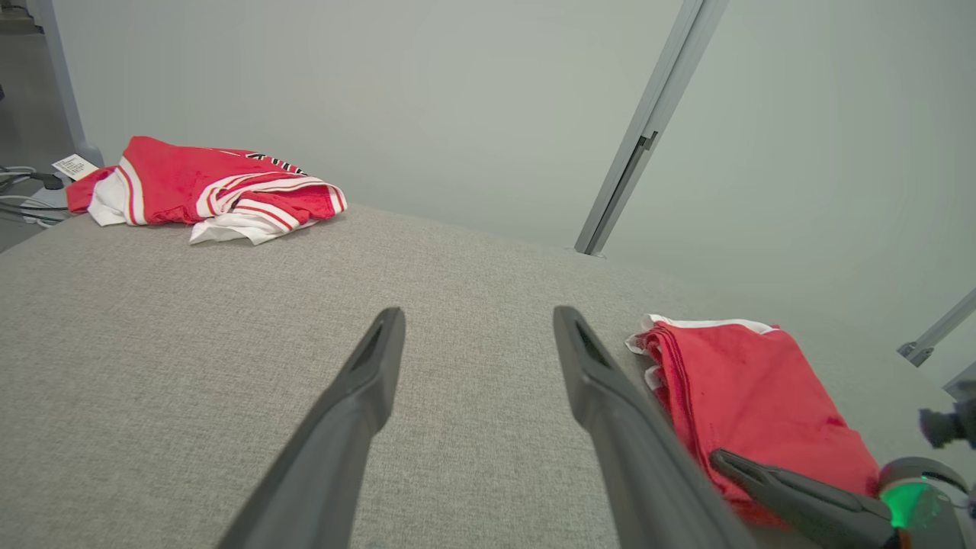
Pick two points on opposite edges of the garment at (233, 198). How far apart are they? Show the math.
True span ≈ 25.8 cm
Edge pixels: (83, 178), (336, 213)
Span in pixels = sqrt((336 - 83)^2 + (213 - 178)^2) = 255 px
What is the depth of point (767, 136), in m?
0.69
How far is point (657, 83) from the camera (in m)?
0.63
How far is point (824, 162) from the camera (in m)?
0.71
